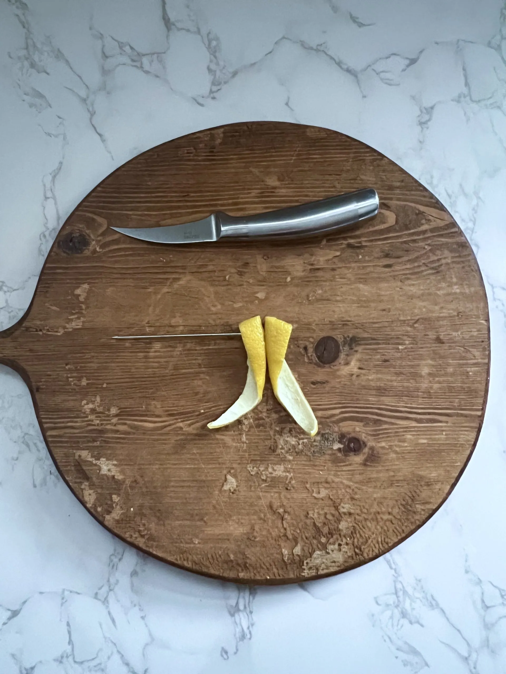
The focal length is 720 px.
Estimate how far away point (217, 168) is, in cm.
51.2
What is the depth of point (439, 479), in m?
0.482
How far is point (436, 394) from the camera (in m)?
0.491
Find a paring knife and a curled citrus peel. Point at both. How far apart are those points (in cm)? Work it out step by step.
Paring knife: pixel (268, 221), depth ≈ 49.2 cm
Curled citrus peel: pixel (287, 375), depth ≈ 48.4 cm
Offset across the image ≈ 10.6 cm
Depth offset = 49.2 − 48.4 = 0.8 cm
Total distance = √(offset across the image² + depth offset²) = √(10.6² + 0.8²) = 10.6 cm
